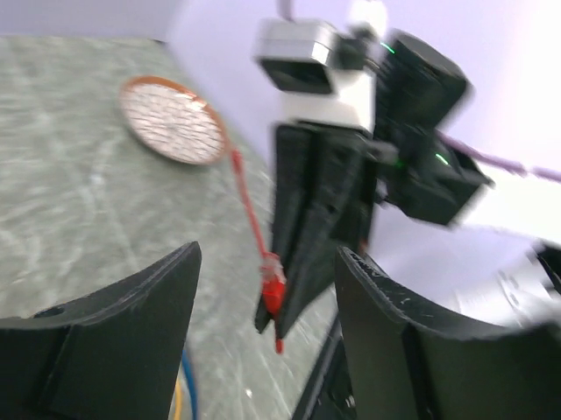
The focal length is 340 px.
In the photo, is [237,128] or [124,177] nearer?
[124,177]

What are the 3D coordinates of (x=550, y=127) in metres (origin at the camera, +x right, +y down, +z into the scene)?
(0.474, -0.149, 0.594)

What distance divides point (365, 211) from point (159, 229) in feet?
1.202

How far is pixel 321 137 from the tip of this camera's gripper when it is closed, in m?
0.091

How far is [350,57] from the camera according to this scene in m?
0.182

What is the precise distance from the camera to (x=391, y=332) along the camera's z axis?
0.242ft

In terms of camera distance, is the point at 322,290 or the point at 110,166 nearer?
the point at 322,290

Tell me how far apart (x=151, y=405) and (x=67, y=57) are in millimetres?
660

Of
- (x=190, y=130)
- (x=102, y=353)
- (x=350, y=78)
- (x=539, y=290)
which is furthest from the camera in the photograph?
(x=190, y=130)

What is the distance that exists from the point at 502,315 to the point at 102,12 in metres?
0.812

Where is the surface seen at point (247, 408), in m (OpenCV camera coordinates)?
(-0.041, 0.256, 0.443)

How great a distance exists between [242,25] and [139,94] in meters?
0.276

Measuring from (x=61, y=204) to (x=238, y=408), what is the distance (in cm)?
34.6

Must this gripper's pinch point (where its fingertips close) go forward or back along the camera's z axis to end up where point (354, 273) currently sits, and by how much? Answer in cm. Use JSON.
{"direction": "back", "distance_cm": 3.9}

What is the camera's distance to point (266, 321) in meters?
0.202

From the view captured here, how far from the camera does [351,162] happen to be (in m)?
0.197

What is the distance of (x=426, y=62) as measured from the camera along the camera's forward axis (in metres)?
0.237

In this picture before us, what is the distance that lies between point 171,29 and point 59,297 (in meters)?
0.667

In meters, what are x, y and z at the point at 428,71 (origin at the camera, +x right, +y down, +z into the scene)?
(0.105, -0.100, 0.240)

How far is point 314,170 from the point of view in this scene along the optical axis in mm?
211

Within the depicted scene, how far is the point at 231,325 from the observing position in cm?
49.7

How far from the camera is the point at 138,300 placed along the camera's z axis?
0.288 feet

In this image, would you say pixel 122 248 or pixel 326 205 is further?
pixel 122 248

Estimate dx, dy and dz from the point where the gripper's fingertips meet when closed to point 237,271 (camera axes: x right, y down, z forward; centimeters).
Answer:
(-6.3, 7.9, 41.0)

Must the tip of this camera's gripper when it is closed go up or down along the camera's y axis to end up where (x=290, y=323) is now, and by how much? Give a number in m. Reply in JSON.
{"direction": "down", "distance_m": 0.048}

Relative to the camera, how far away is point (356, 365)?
0.106m

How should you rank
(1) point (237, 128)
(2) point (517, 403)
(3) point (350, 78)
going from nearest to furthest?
(2) point (517, 403) → (3) point (350, 78) → (1) point (237, 128)
